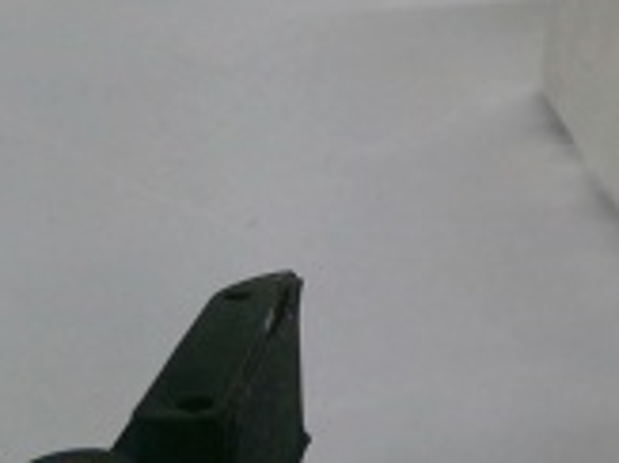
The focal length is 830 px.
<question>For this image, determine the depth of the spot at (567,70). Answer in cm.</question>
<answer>Approx. 24.3 cm</answer>
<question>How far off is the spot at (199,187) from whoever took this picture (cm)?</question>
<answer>Approx. 23.7 cm</answer>
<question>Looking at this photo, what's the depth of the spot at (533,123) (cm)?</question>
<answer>Approx. 25.9 cm</answer>
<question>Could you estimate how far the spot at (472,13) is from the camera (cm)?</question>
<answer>Approx. 30.2 cm</answer>
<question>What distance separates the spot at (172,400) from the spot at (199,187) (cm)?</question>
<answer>Approx. 16.4 cm</answer>
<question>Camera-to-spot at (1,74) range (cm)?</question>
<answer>Approx. 27.2 cm</answer>
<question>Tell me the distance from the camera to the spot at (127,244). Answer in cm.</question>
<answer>Approx. 22.2 cm</answer>
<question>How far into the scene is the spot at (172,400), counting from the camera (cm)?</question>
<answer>Approx. 7.6 cm</answer>
